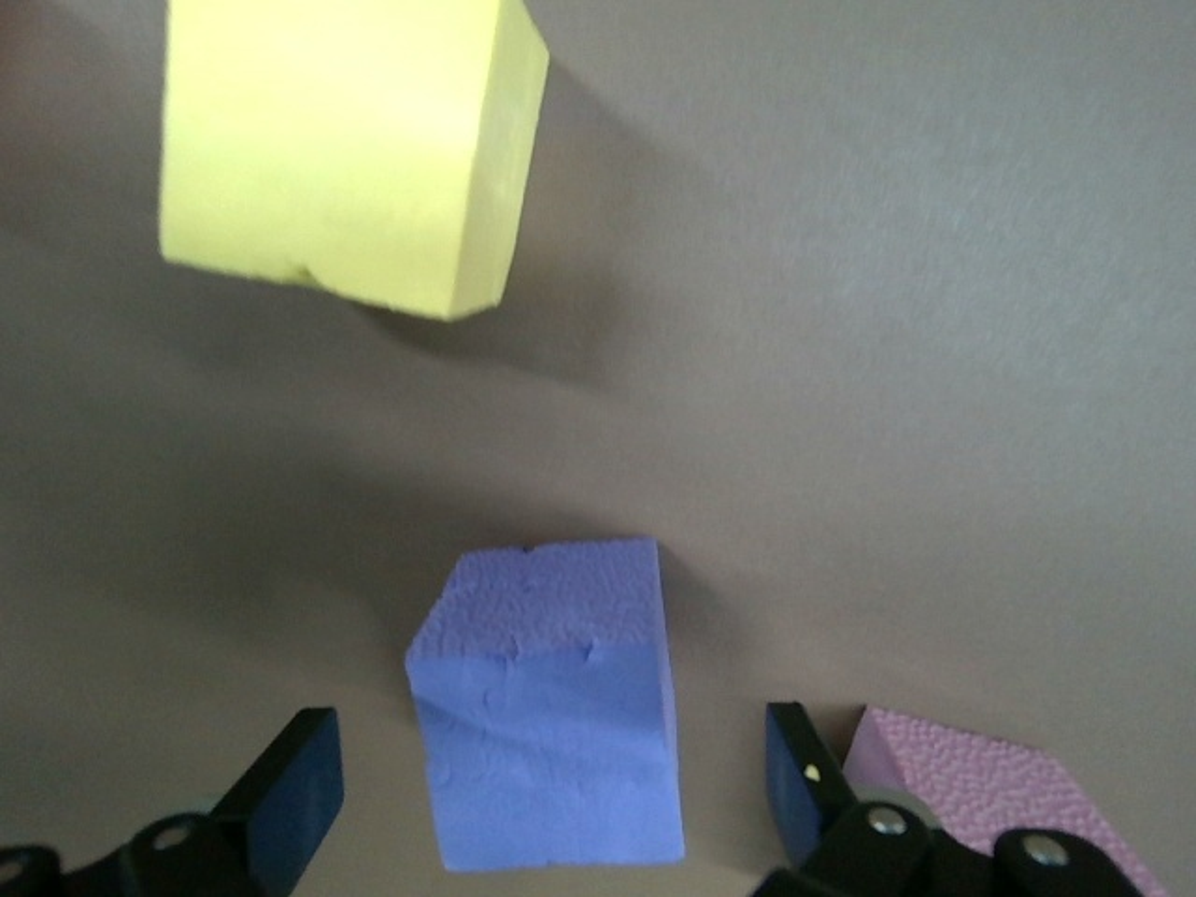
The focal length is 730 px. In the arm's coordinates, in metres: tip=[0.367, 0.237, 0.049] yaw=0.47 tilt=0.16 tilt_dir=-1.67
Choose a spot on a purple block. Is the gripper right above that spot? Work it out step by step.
Purple block: pixel (546, 720)
Where the gripper would land: (554, 714)
Gap right in the picture ≈ 0.000 m
Gap up in the picture ≈ 0.006 m
Picture right, in the arm's axes = (cos(yaw), sin(yaw)) = (cos(0.47), sin(0.47)) = (0.892, 0.453)
Picture up, in the arm's axes = (-sin(yaw), cos(yaw)) = (-0.453, 0.892)
Move = gap right × picture right + gap up × picture up = 0.000 × (0.892, 0.453) + 0.006 × (-0.453, 0.892) = (-0.003, 0.005) m
New position = tip + move = (0.367, 0.237) + (-0.003, 0.005) = (0.364, 0.242) m
Length of the move = √((-0.003)² + 0.005²) = 0.006 m
Lined up (within 0.02 m)? 0.006 < 0.02, so yes
